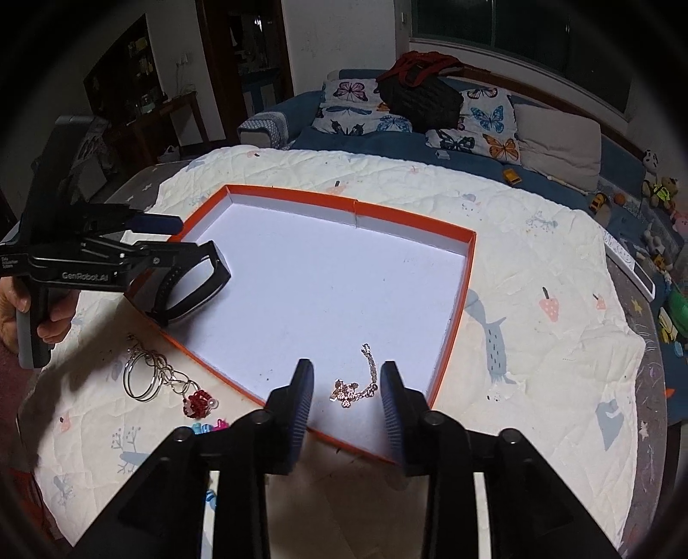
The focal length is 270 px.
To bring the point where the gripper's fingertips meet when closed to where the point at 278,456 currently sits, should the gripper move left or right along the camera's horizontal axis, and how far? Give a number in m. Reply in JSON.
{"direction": "left", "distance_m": 0.021}

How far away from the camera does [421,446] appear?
0.07 meters

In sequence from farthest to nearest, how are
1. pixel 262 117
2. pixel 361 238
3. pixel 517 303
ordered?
1. pixel 262 117
2. pixel 361 238
3. pixel 517 303

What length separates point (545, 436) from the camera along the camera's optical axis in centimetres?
11.4

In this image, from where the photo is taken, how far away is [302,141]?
1.07m

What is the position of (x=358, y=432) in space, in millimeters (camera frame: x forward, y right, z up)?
(131, 7, -73)

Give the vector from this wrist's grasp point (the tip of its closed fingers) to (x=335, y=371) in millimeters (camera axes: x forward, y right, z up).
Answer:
(25, -7, -7)

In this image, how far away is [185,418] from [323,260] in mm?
157

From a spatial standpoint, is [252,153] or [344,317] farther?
[252,153]

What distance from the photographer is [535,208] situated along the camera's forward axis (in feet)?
0.80

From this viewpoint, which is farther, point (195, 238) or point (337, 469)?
point (195, 238)

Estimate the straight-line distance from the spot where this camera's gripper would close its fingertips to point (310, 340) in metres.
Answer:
0.05

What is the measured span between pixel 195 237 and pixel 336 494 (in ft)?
0.86

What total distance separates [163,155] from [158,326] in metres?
2.53

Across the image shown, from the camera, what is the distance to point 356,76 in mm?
1094

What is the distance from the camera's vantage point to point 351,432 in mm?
132

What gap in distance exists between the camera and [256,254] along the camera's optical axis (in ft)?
0.72

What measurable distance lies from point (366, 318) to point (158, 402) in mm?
167

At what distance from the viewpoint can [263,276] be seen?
20.4 cm

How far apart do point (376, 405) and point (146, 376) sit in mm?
176

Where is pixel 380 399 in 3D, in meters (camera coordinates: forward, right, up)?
(0.141, 0.020, -0.057)

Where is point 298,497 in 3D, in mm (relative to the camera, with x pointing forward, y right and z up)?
(112, -25, -108)

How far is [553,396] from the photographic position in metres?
0.13

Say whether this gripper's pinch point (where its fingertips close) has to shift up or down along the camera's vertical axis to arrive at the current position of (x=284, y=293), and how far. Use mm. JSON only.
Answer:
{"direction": "up", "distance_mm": 39}

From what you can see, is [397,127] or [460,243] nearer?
[460,243]

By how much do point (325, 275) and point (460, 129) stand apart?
48.03 inches

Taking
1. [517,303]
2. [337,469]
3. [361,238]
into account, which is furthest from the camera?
[361,238]
